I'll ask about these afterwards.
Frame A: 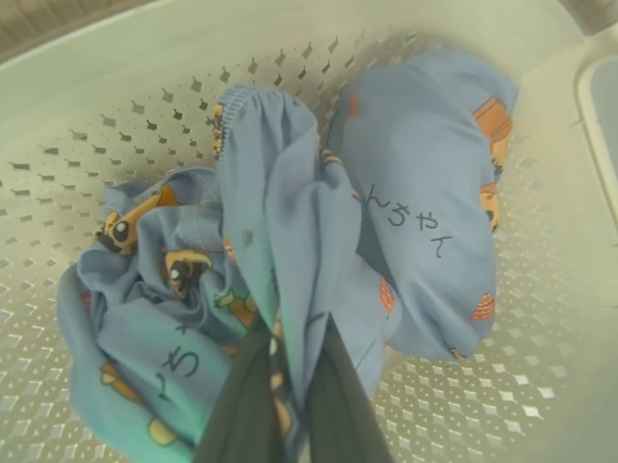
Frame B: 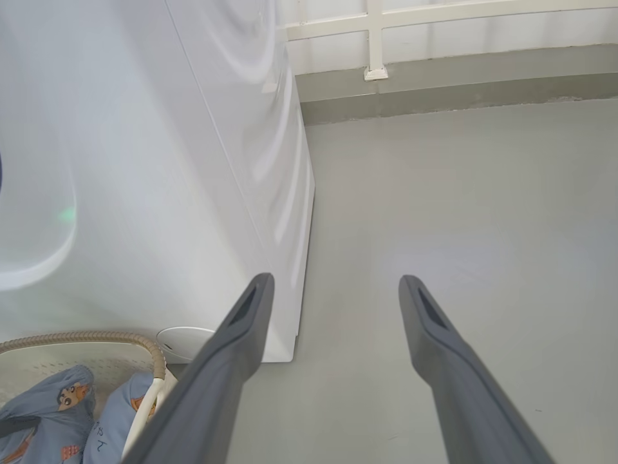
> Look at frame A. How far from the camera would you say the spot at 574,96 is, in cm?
around 10.8 cm
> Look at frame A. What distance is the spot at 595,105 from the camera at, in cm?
around 10.5 cm
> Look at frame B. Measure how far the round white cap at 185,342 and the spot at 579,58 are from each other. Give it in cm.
around 118.8 cm
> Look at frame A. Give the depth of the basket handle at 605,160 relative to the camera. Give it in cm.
around 11.1 cm
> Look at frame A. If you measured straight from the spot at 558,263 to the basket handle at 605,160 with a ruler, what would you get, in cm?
around 5.4 cm
